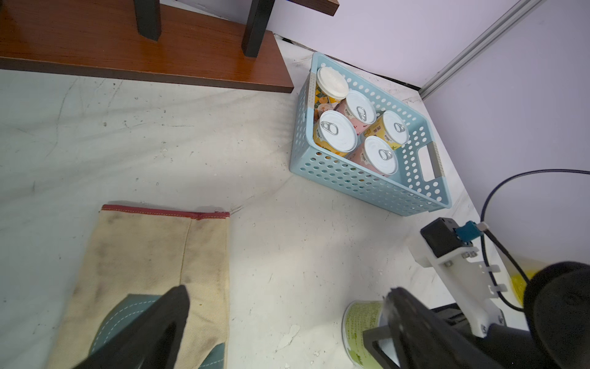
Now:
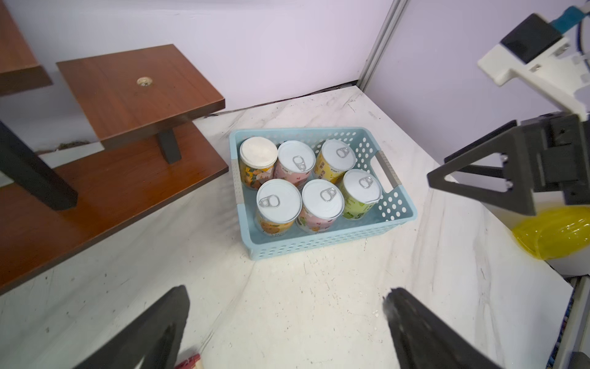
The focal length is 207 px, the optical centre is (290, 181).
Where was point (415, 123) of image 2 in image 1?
[458, 150]
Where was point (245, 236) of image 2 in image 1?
[308, 137]
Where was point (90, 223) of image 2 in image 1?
[166, 61]
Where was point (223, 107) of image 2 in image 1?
[332, 14]
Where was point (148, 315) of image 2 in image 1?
on the gripper
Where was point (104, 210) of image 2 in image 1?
[180, 58]
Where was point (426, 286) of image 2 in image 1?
[428, 276]
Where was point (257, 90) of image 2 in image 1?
[338, 41]
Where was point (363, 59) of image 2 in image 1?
[436, 69]
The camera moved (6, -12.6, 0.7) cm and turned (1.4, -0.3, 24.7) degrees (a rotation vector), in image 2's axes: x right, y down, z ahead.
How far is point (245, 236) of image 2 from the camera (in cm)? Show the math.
In image 1: (308, 137)
Lens distortion: small
Corrected for the turn = (308, 137) rotated by (-1.4, 0.3, -24.7) degrees = (290, 138)
Disparity in y = 138 - 236 = -98 px
Pixels from centre = 138 - 181 = -43 px
Depth = (focal length × move down - pixels from centre × move ahead) / disparity = (207 × (-12.6) - (-43) × 0.7) / (-98) = (-2608.2 - (-30.1)) / (-98) = -2578.1 / (-98) = 26.3 cm
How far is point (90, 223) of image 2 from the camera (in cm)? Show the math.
In image 1: (166, 61)
Lens distortion: small, but non-square pixels can throw off triangulation
Depth by eye ≈ 30.6 cm
